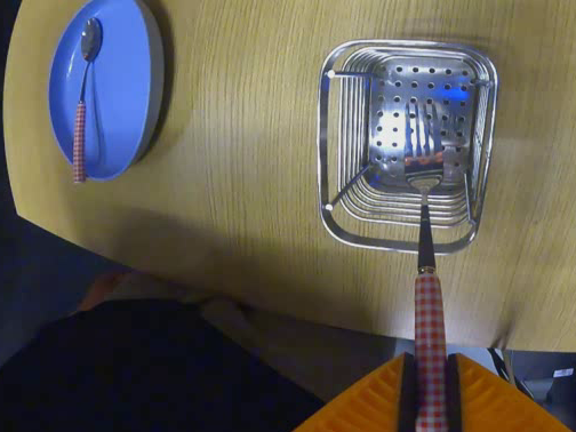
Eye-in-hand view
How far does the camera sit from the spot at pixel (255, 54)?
Approx. 26.8 centimetres
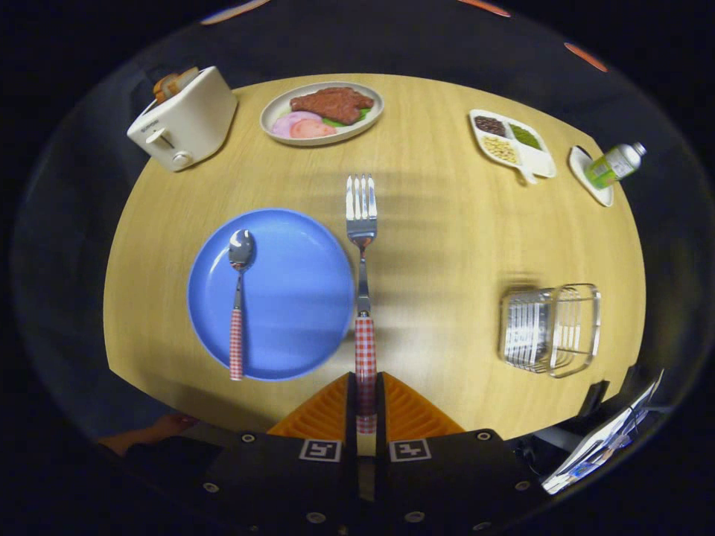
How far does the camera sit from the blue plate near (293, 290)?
Approx. 26.5 centimetres
